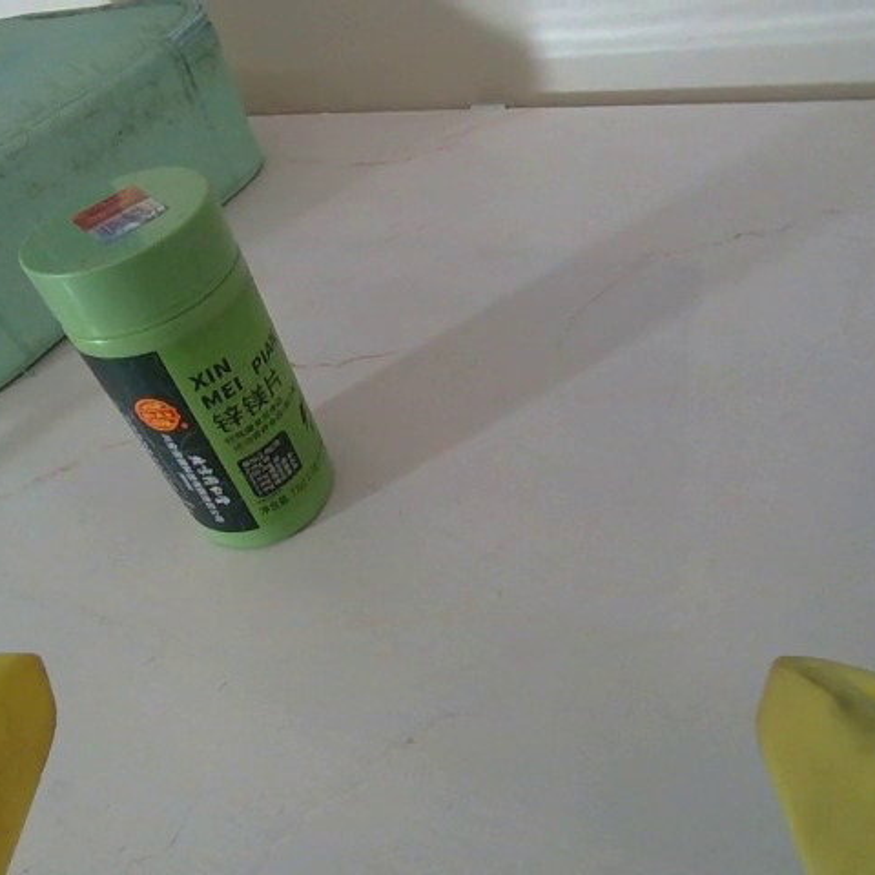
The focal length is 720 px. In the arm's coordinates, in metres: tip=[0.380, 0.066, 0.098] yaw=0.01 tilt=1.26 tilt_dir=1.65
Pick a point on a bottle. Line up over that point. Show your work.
Bottle: pixel (141, 274)
Going straight down, the gripper lands at: (487, 870)
Gap right in the picture ≈ -0.058 m
Gap up in the picture ≈ 0.098 m
Picture right, in the arm's axes = (cos(yaw), sin(yaw)) = (cos(0.01), sin(0.01)) = (1.000, 0.010)
Picture up, in the arm's axes = (-sin(yaw), cos(yaw)) = (-0.010, 1.000)
Move = gap right · picture right + gap up · picture up = -0.058 · (1.000, 0.010) + 0.098 · (-0.010, 1.000) = (-0.059, 0.097) m
Goal = tip + move = (0.380, 0.066) + (-0.059, 0.097) = (0.321, 0.163) m
Distance to move = √((-0.059)² + 0.097²) = 0.114 m
Lined up to begin with (within 0.02 m)? 0.114 ≥ 0.02, so no
